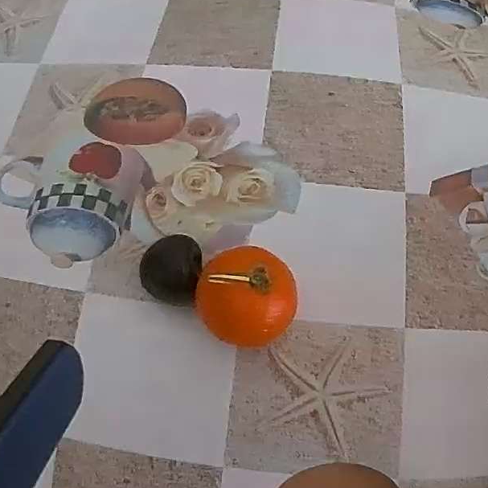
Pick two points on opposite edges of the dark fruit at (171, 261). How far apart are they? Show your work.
True size ≈ 2.6 cm
Edge pixels: (162, 300), (178, 234)
Size in pixels = sqrt((178 - 162)^2 + (300 - 234)^2) = 68 px
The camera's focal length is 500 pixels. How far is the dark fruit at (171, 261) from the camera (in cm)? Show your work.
Depth = focal length * true size / size in pixels = 500 * 2.6 / 68 = 19.1 cm
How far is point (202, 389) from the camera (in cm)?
17.7
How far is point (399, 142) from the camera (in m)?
0.228
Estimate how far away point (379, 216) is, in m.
0.211
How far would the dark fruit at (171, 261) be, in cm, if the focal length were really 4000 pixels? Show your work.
Depth = focal length * true size / size in pixels = 4000 * 2.6 / 68 = 152.9 cm
